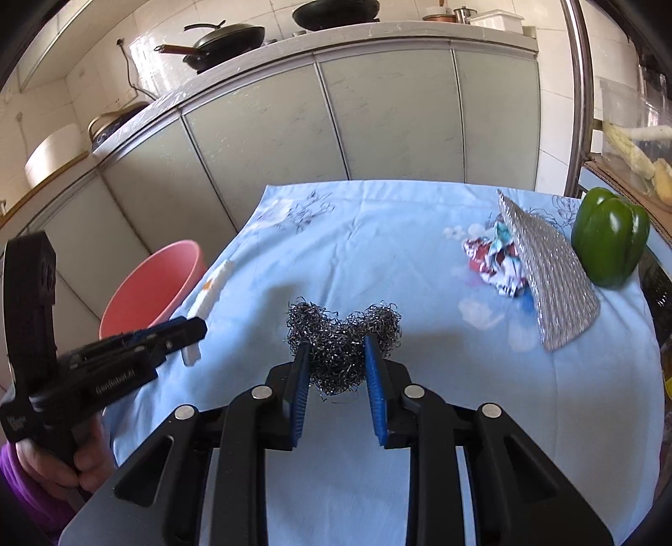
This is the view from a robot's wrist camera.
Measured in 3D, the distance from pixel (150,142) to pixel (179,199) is 22.4 cm.
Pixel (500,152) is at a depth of 70.3 cm.
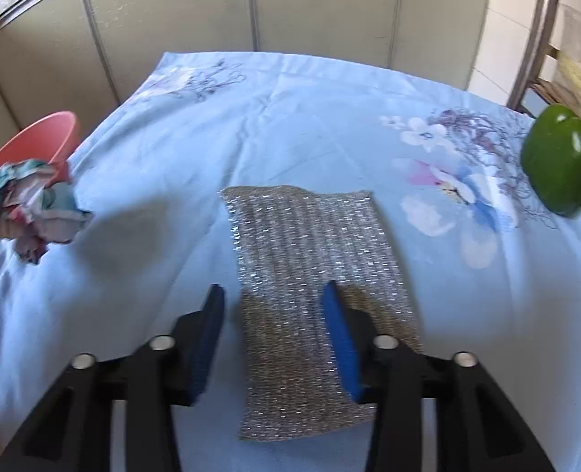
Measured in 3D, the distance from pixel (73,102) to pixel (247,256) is 81.0 cm.
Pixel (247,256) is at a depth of 14.3 cm.
